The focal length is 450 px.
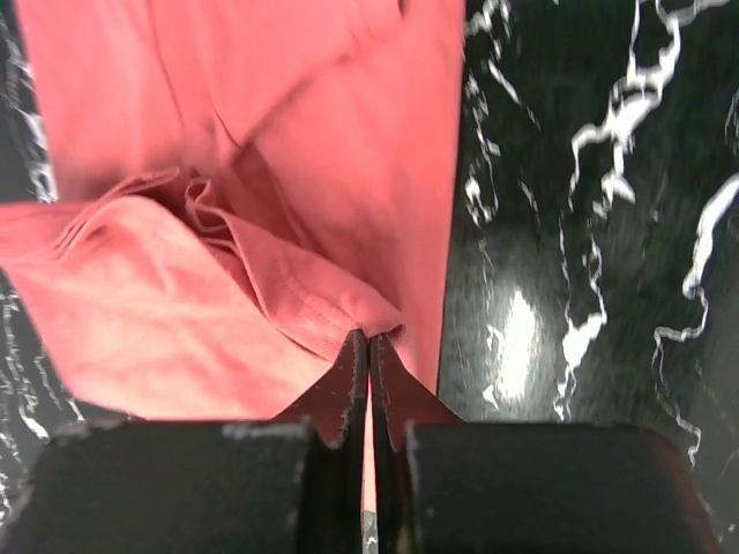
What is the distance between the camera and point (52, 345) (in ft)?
0.91

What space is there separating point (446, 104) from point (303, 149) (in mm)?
66

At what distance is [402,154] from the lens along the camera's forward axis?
197 millimetres

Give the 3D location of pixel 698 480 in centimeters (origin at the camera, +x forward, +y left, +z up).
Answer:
(21.1, -15.3, -9.4)

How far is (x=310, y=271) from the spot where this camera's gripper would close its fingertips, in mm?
56

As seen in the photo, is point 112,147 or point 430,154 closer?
point 430,154

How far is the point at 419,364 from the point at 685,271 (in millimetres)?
122

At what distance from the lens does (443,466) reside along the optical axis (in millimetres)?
32

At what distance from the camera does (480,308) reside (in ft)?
0.71

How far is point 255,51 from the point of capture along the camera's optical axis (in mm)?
198

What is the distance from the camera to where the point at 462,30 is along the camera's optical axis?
178mm

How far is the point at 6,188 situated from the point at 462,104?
0.30 metres

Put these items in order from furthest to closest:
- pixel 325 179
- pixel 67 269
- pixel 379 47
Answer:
pixel 67 269 > pixel 325 179 > pixel 379 47

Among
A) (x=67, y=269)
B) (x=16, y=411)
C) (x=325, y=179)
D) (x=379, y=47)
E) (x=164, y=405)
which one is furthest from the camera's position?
(x=16, y=411)

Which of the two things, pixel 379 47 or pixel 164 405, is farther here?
pixel 164 405

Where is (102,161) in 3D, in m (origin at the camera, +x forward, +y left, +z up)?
(0.250, 0.152, 0.067)

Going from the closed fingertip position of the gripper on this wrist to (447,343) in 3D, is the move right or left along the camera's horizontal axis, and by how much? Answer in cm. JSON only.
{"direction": "right", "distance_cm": 3.9}

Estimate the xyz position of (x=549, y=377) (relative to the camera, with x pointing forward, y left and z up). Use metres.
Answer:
(0.218, -0.084, -0.046)

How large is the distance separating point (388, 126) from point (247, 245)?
80 millimetres

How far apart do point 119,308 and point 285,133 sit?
0.450 feet

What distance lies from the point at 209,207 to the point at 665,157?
19.1 centimetres

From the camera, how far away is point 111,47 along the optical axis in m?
0.23

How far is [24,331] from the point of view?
1.128 feet

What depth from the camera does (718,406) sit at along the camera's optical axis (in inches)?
7.73

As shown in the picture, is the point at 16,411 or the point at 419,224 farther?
the point at 16,411

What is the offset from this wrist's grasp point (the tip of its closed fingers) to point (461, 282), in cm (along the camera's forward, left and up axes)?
(6.7, -4.3, 1.9)

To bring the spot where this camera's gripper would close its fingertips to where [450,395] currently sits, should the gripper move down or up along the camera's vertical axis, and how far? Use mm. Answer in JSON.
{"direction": "down", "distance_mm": 41}
